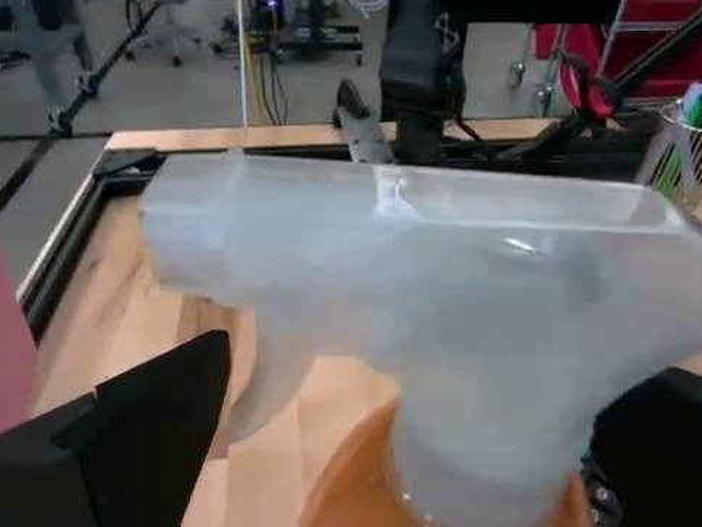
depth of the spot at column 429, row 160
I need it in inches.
22.9 inches
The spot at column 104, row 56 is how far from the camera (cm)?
319.5 centimetres
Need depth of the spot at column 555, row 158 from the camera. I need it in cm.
57.6 centimetres
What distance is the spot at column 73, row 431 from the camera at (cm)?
6.1 centimetres
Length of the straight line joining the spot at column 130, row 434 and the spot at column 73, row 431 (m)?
0.008 metres
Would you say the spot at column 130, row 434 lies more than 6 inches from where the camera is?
no
